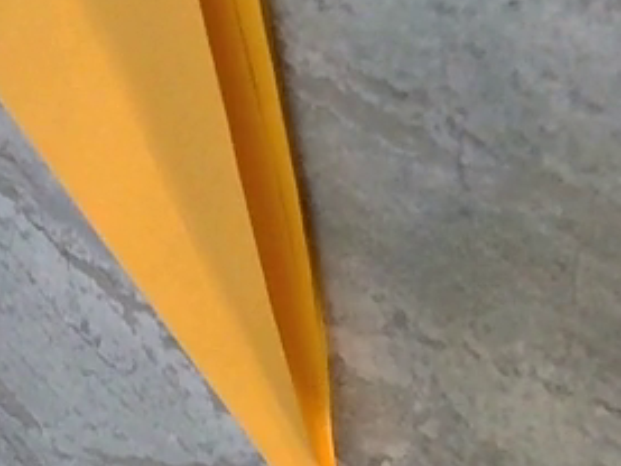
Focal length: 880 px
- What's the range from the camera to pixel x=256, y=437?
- The depth is 116 mm.
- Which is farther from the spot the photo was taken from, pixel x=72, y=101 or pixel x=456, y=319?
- Pixel x=72, y=101 is deeper.
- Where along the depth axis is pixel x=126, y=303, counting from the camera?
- It's about 129 mm away.
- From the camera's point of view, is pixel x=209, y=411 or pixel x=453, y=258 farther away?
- My answer is pixel x=209, y=411.
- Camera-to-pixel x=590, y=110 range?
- It's roughly 73 mm from the lens.
